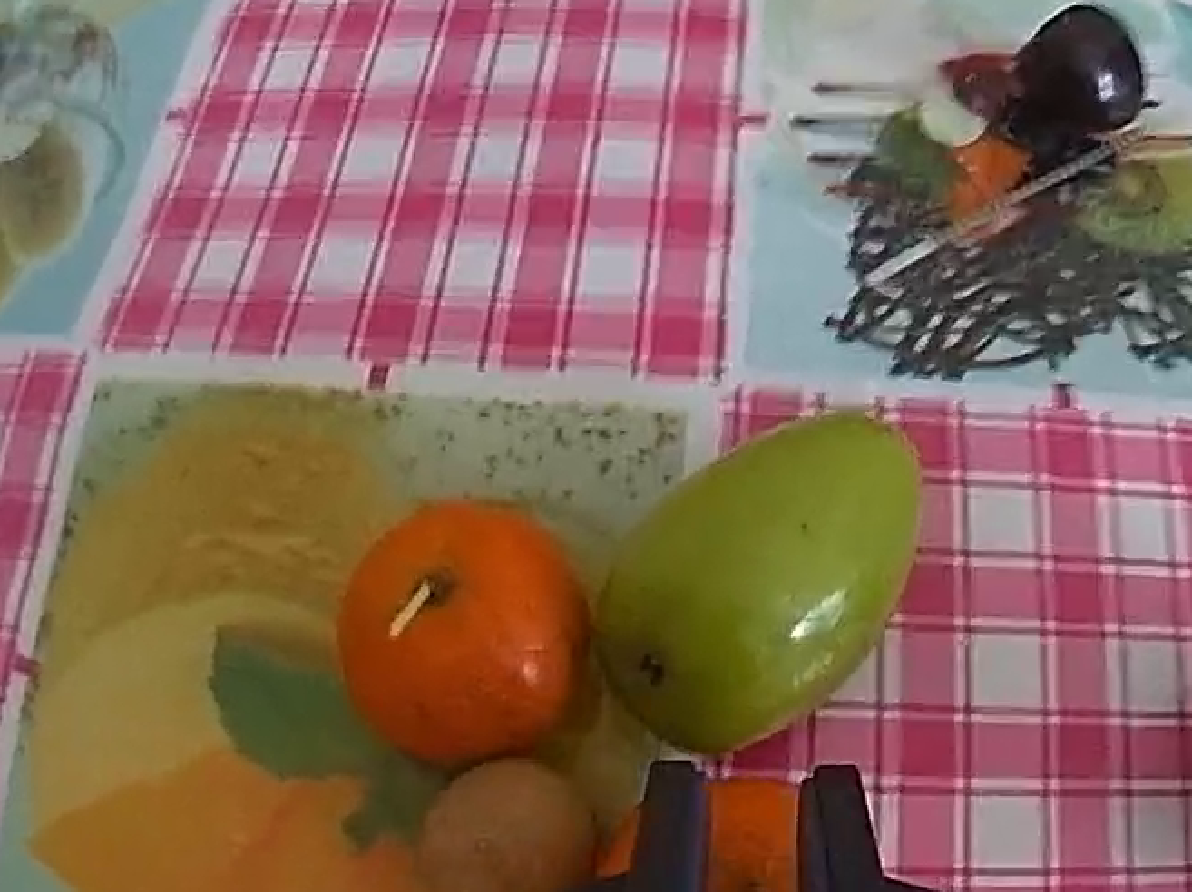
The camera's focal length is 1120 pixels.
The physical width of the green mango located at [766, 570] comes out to 3.6 centimetres.
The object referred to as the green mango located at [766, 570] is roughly 5.7 centimetres long.
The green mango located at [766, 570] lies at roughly 15.0 centimetres from the camera.
